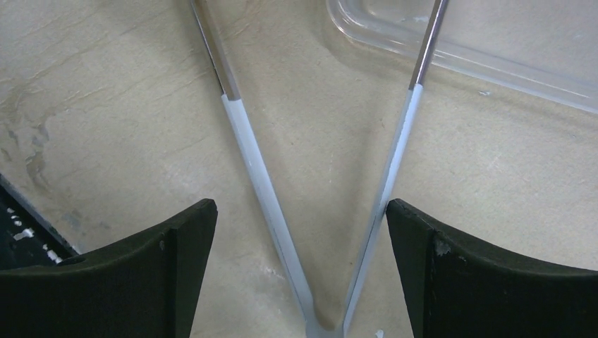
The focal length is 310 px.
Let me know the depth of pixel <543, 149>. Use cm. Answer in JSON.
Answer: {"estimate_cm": 17.2}
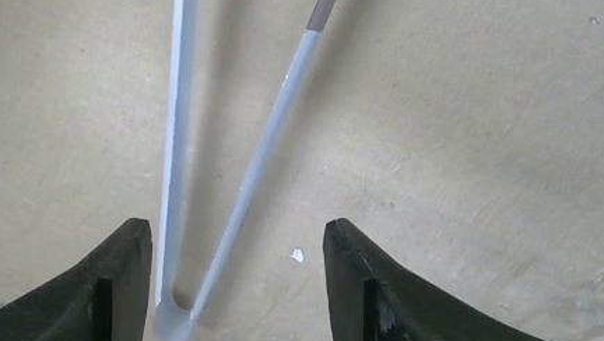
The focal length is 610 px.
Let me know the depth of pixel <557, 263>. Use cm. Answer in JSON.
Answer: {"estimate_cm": 24.0}
